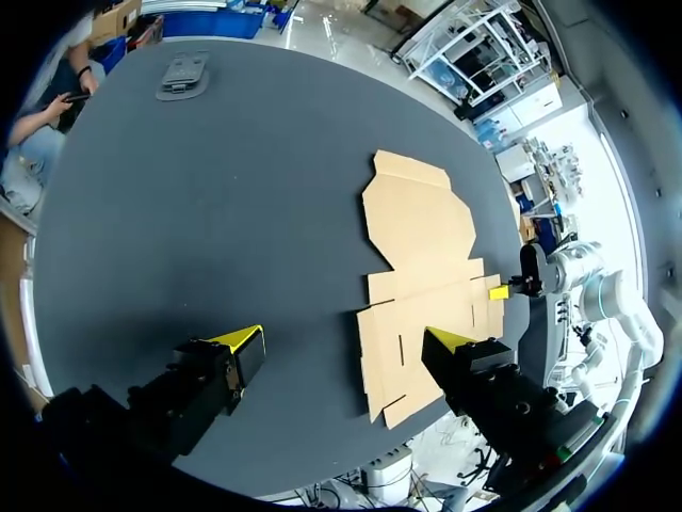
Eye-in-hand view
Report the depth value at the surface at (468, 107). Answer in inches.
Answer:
96.9 inches
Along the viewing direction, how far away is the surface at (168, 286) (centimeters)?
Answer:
15.8 centimeters
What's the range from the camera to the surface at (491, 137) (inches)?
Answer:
104.1 inches
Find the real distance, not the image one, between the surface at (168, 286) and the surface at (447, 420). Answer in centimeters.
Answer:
192.2 centimeters
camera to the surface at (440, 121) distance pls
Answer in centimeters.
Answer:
50.5 centimeters
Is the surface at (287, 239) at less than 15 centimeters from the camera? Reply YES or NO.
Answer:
NO
